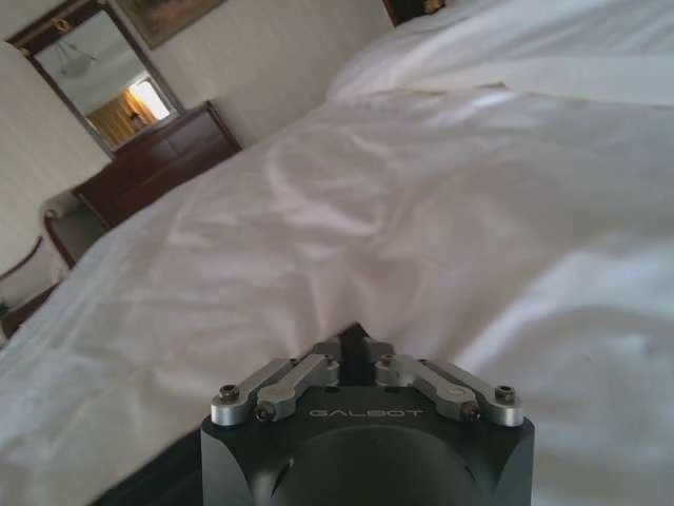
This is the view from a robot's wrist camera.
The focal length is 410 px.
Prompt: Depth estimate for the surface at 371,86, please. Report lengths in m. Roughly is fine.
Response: ~1.02 m.

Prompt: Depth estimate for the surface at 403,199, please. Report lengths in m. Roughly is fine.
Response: ~0.44 m.

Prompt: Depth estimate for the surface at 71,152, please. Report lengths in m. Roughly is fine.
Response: ~3.14 m.

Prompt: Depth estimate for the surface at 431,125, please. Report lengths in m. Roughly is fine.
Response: ~0.61 m.

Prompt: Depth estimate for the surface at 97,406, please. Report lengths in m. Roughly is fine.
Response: ~0.43 m.

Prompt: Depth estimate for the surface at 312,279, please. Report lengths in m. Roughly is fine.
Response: ~0.41 m.

